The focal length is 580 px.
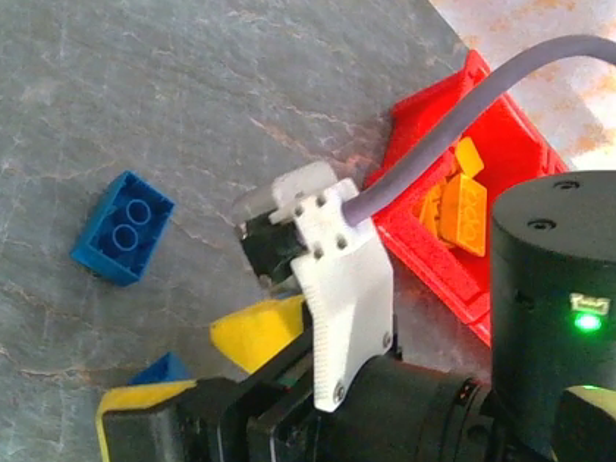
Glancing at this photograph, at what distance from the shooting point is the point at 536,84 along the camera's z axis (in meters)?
0.720

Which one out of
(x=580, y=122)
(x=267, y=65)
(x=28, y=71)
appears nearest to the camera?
(x=28, y=71)

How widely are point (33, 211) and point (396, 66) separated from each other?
37.7cm

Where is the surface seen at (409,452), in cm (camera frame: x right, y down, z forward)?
(3.2, 6.9, 18.6)

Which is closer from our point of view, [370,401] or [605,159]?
[370,401]

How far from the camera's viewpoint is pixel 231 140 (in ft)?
1.213

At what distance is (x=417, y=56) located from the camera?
22.60 inches

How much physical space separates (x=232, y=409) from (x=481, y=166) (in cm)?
39.9

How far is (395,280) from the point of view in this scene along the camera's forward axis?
1.474ft

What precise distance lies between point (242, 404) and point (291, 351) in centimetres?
3.1

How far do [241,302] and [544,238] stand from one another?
22.7 centimetres

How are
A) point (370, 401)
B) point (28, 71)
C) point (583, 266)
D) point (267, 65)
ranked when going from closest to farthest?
1. point (583, 266)
2. point (370, 401)
3. point (28, 71)
4. point (267, 65)

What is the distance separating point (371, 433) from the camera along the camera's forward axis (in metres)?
0.194

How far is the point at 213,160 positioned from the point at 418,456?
22.6 cm

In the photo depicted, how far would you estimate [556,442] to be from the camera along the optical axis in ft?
0.309

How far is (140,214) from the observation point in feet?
0.946

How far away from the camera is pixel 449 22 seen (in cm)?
65.1

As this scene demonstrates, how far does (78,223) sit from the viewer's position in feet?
0.926

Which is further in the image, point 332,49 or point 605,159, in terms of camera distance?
point 605,159

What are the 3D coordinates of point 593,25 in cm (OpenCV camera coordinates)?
(31.1, -22.5, 64.5)

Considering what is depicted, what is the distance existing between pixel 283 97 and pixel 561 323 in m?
0.313

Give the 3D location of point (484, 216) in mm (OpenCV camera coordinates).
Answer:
(144, -13, 487)

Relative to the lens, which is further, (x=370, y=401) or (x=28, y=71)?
(x=28, y=71)
